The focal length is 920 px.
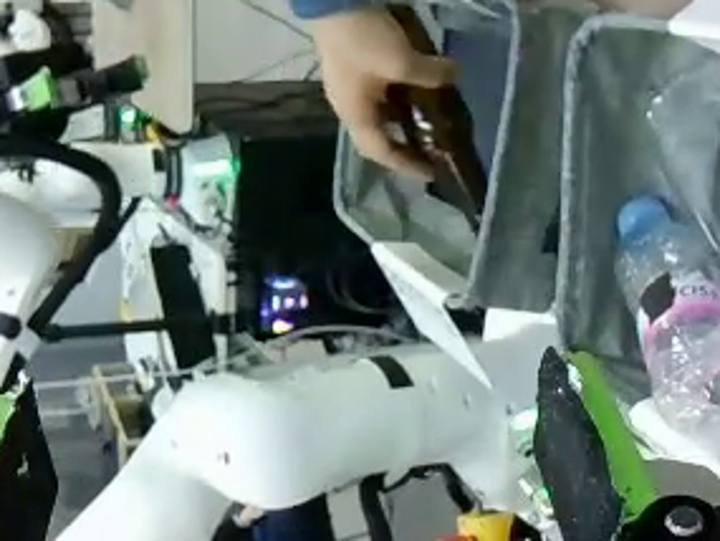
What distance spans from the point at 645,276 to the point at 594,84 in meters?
0.117

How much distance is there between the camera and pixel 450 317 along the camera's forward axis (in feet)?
2.340

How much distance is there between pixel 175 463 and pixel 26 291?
272 mm

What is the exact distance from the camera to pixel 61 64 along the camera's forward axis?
30.55 inches

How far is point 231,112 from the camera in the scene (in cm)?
199.7

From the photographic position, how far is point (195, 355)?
191.0cm

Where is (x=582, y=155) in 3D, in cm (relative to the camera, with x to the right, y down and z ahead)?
(13.5, -6.7, 54.2)

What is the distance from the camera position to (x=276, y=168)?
6.288 ft

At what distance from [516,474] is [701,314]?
19.05 inches

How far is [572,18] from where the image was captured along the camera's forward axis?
0.593 m

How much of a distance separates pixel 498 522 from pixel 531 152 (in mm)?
550

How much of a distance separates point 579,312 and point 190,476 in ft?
1.310

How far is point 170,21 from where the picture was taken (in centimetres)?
184.7

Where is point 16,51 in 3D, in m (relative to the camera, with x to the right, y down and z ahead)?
(-0.311, -0.197, 0.781)

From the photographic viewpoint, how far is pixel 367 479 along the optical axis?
2.828 ft

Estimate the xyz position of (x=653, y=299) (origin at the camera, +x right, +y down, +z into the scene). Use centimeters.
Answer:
(16.0, 1.8, 48.7)

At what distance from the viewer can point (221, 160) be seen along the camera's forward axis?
6.208 feet

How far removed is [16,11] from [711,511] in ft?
2.658
